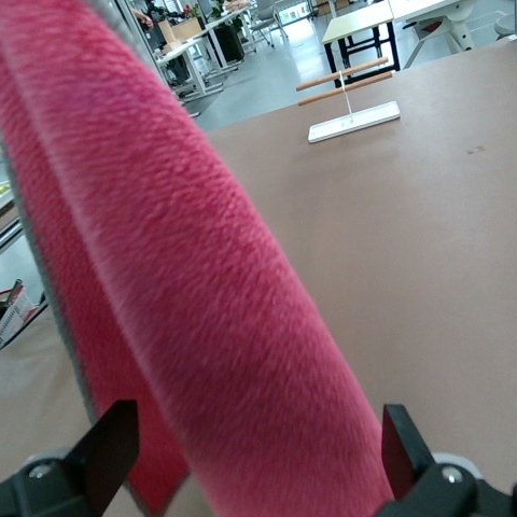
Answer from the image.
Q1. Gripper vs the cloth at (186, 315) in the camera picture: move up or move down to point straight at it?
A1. up

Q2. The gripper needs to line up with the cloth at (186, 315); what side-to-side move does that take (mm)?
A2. left 22 millimeters

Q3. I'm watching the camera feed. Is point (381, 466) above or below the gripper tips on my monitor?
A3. below

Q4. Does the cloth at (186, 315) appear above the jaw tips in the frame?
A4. yes

